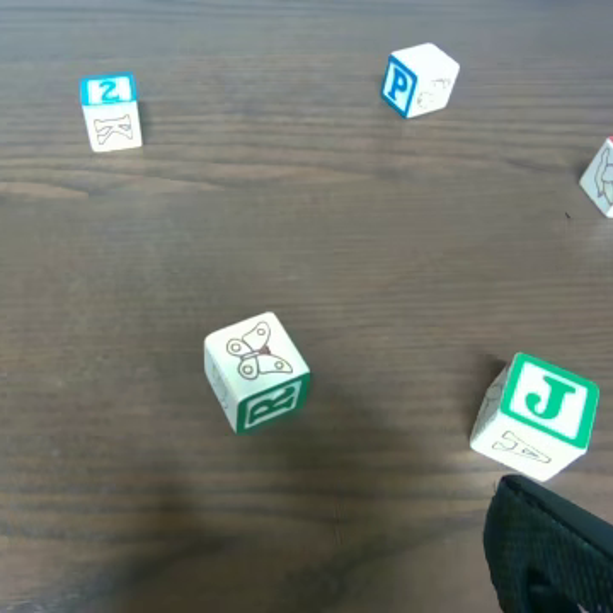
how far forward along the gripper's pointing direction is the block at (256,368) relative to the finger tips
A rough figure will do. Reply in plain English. To be level with the block at (256,368), the gripper must still advance 99mm.
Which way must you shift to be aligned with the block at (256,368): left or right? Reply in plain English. Measured against the claw, the block at (256,368) lies right.
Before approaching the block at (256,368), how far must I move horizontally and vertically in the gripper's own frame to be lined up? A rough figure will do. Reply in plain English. To line the gripper up with the block at (256,368) in its own frame, it should move 11mm right and 35mm down.
